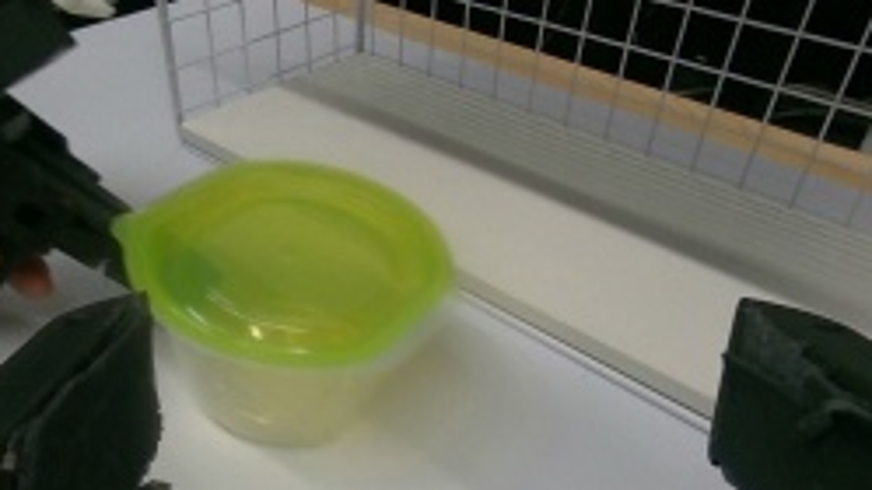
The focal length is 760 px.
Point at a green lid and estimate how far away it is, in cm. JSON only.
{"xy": [292, 264], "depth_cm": 28.5}
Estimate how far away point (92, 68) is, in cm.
53.2
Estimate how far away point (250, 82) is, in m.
0.510
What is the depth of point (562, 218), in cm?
36.4
